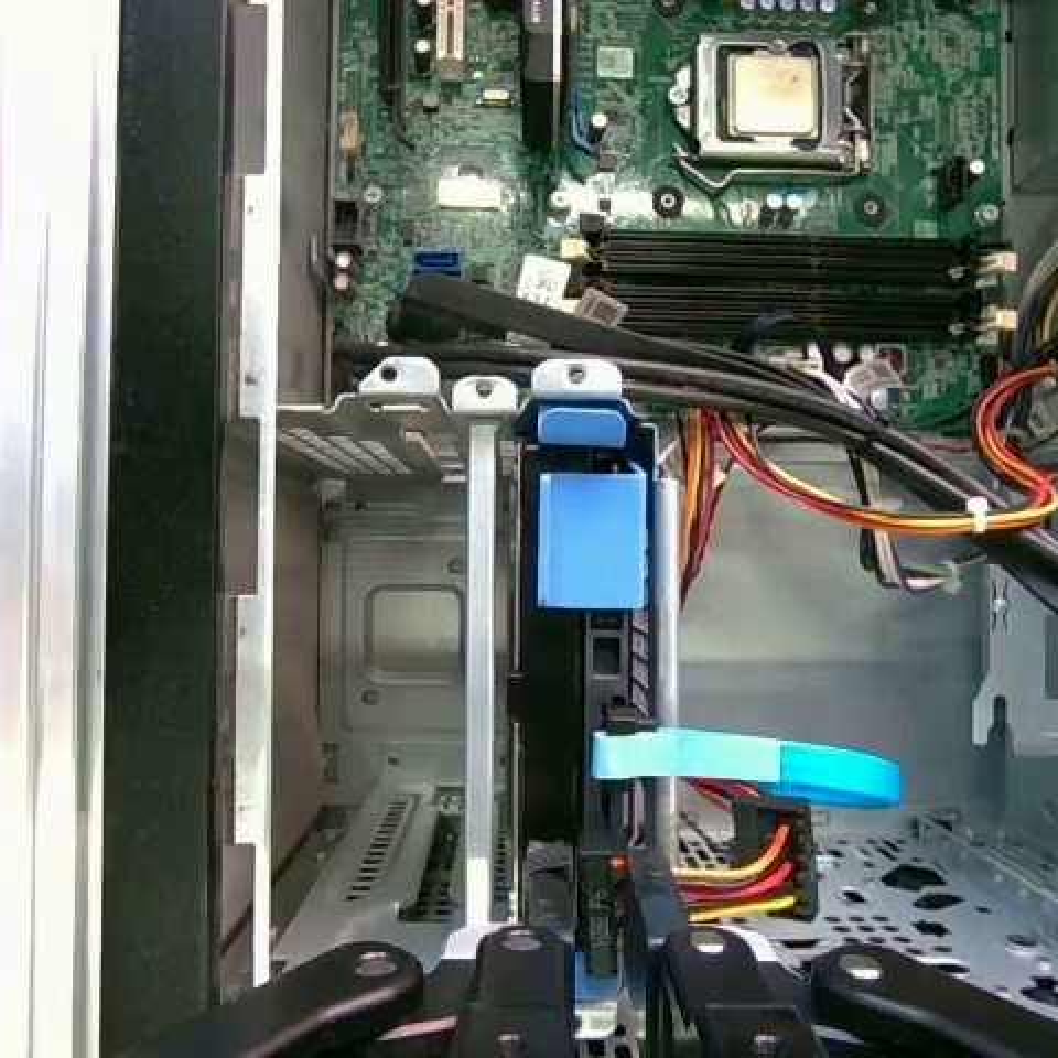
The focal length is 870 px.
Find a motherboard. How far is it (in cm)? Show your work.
Location: (770, 175)
Endpoints: (333, 211), (1001, 211)
Apparent size = 1001 - 333 = 668 px
Actual size ~ 24.3 cm
Depth = focal length * actual size / apparent size = 870 * 24.3 / 668 = 31.6 cm
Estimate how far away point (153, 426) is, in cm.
14.9
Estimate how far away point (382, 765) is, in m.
0.317
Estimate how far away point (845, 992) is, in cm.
10.0
